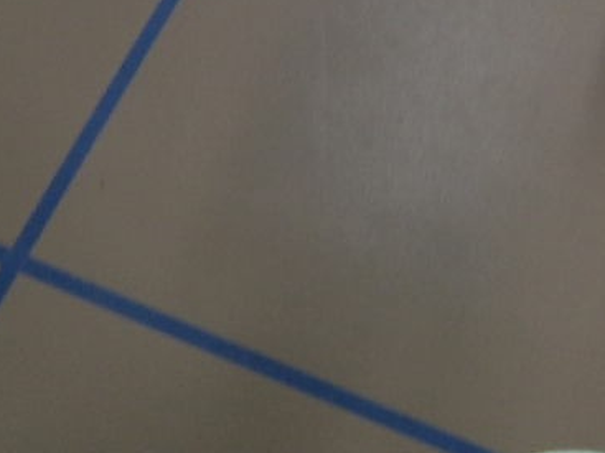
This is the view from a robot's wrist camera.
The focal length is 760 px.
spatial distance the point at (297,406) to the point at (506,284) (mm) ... 129
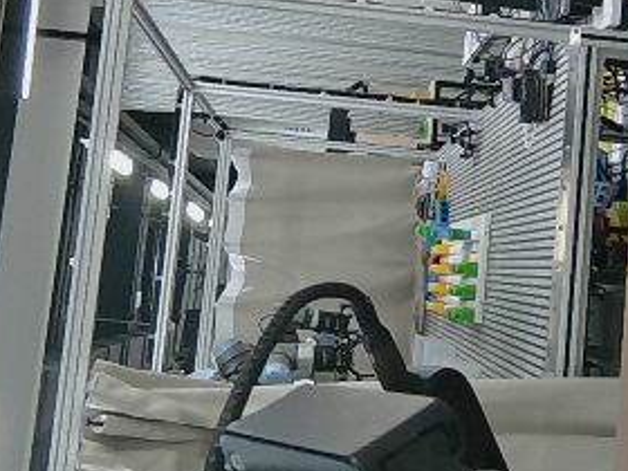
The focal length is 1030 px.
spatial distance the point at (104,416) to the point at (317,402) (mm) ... 1738
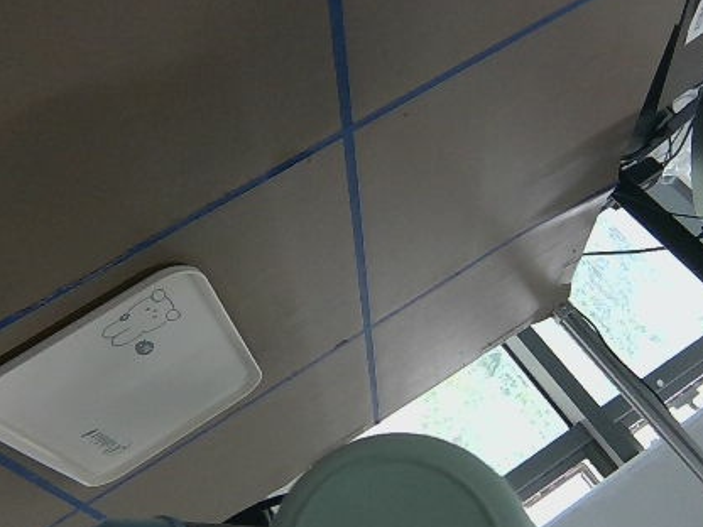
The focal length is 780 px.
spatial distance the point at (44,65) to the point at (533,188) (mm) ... 643
